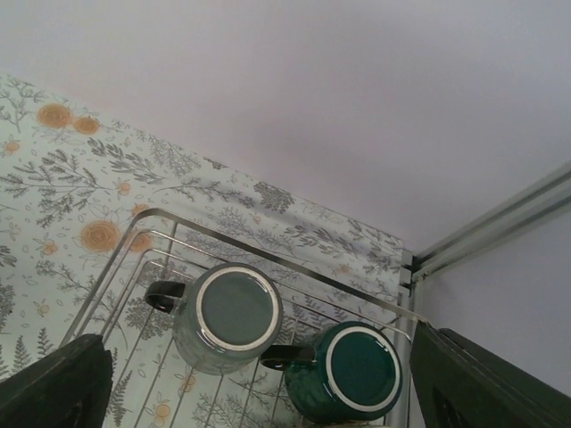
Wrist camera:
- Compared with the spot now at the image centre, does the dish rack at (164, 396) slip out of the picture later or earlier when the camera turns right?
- earlier
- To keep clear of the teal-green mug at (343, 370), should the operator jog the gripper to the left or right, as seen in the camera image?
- left
